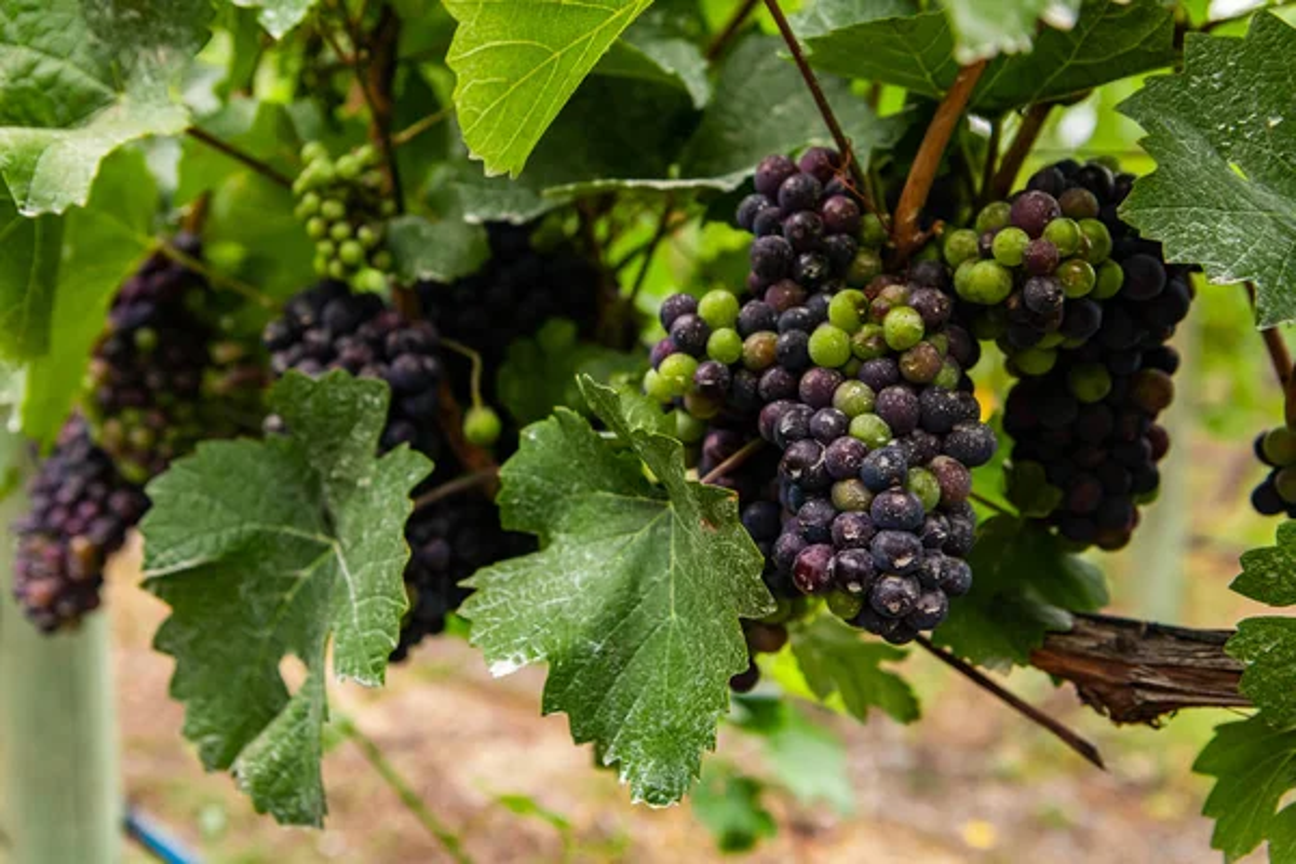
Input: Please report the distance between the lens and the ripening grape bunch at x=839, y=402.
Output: ~470 millimeters.
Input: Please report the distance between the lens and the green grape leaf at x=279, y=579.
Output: ~604 millimeters.
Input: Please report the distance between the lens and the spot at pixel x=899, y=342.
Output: ~469 millimeters.
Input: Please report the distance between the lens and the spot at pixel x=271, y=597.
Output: ~605 millimeters.
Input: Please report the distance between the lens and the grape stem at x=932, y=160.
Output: ~495 millimeters.
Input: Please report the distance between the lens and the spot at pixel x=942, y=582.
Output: ~450 millimeters.
